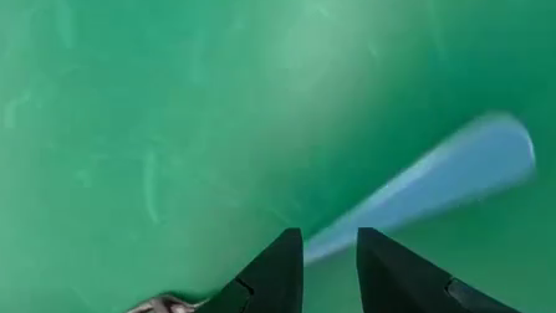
Is the surface at [205, 35] nearer to the camera than the surface at [469, 25], or the other way round?
surface at [469, 25]
How far does the surface at [398, 127] lie from the point of view of this shot? I need it in mm. Roughly is fine. Digits only.
114
I want to know how far the surface at [54, 201] is from the camera. I need it in mm. Roughly is fine. Digits only.
152
What depth would a depth sensor at the camera report for the surface at [346, 70]? I need it in mm. Roughly is fine. Digits only.
116
What is the distance between the camera and the surface at [479, 107]? I need it in mm. Roughly is fine. Digits only.
107
How far back from the lens is the surface at [382, 113]? I need it in mm. Roughly is fine. Digits only.
115
Distance from the surface at [346, 70] to the surface at [54, 201]? I need it in mm. Roughly is fine. Digits only.
117
